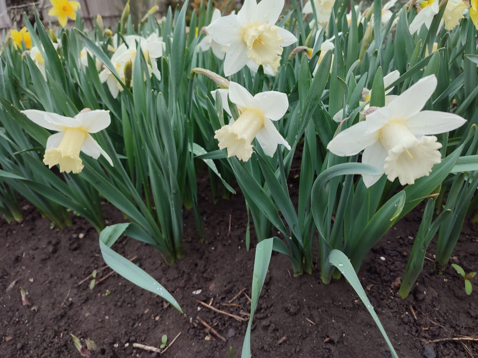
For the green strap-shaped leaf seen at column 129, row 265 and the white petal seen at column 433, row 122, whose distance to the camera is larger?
It's the green strap-shaped leaf.

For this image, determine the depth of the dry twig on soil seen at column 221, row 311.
Close to 37.9 cm.

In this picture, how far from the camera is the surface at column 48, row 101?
The depth is 36.2 cm.

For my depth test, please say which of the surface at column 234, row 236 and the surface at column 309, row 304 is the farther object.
The farther one is the surface at column 234, row 236.

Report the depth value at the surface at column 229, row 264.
Its depth is about 43.2 cm.

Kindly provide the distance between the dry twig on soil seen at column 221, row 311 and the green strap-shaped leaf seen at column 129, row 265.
The distance is about 13.3 cm.

